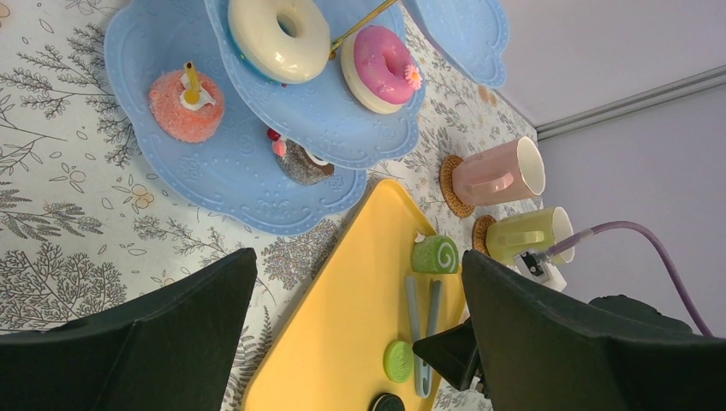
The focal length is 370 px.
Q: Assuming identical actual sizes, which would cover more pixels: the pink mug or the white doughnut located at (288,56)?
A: The white doughnut.
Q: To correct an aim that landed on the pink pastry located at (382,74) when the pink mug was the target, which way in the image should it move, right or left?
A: Right.
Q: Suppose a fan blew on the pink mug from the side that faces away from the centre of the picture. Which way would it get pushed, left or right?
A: Left.
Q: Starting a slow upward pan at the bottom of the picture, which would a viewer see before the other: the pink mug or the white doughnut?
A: The pink mug.
